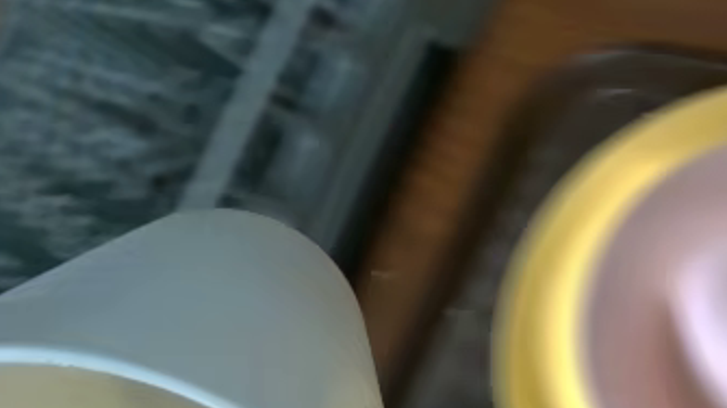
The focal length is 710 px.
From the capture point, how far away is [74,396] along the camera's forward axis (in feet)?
0.44

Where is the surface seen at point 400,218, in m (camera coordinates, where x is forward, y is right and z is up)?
(0.355, 0.019, -0.007)

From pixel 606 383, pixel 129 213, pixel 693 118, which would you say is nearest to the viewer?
pixel 606 383

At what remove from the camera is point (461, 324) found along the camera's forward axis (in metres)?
0.31

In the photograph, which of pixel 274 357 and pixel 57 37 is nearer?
pixel 274 357

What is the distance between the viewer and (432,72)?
367mm

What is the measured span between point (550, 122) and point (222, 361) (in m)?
0.27

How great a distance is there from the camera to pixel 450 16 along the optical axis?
35.6 centimetres

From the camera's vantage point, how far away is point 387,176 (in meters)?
0.37

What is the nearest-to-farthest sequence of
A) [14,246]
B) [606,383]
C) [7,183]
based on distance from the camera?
[606,383] < [14,246] < [7,183]

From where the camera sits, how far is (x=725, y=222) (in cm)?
24.5

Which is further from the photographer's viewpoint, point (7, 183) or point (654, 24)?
point (7, 183)

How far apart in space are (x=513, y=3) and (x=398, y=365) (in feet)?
0.62

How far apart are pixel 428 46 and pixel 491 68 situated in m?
0.03

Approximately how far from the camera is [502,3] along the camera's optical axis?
0.37 metres

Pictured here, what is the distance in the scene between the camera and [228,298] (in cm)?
9.5

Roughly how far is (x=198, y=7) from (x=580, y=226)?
0.33 meters

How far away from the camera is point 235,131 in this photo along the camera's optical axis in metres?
0.29

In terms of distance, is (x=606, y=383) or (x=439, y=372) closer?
(x=606, y=383)

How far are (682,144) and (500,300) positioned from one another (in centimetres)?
9.7

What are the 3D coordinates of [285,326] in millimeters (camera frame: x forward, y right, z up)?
(95, -10, -17)

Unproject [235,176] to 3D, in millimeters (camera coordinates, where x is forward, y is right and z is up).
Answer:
(298, -53, 11)

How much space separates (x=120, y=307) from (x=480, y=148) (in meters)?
0.27
